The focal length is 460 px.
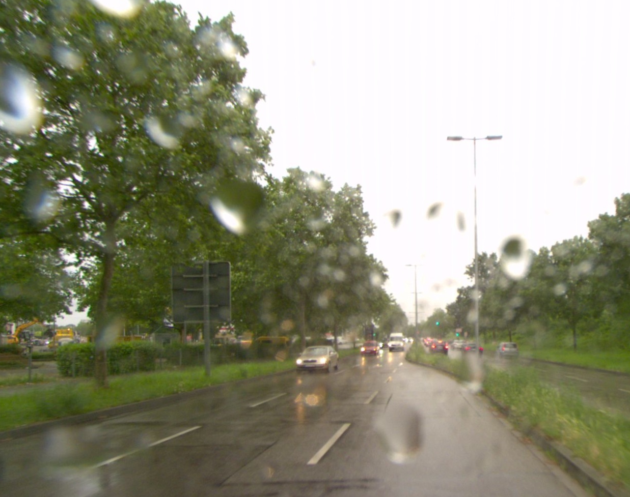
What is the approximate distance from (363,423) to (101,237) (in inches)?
449

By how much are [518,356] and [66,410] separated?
36.6 metres

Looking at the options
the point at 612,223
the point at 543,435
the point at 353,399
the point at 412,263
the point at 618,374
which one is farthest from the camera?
the point at 412,263

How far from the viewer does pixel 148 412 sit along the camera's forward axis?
1304cm

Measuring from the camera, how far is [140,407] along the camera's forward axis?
12909mm

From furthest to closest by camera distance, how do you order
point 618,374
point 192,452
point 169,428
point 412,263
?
point 412,263
point 618,374
point 169,428
point 192,452

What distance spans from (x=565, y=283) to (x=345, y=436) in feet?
115

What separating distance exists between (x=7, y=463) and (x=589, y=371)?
24.6 metres

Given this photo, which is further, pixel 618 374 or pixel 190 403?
pixel 618 374

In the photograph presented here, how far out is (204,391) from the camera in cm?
1623

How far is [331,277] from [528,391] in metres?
27.3

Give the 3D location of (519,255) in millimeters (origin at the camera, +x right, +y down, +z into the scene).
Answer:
(25333, 470, 54365)

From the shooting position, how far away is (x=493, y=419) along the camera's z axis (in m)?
8.51

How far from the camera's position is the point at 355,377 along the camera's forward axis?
20.6 m

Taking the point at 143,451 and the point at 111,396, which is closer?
the point at 143,451

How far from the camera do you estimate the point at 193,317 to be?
21710mm

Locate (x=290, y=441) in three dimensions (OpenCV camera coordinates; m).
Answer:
(-0.42, 3.34, 7.87)

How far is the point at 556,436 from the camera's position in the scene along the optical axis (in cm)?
560

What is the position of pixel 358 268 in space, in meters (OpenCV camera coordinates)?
(3.85, 1.70, 39.15)

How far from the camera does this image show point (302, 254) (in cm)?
3537

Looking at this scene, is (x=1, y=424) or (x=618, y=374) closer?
(x=1, y=424)

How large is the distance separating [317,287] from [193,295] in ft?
64.8

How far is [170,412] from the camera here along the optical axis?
41.4 ft
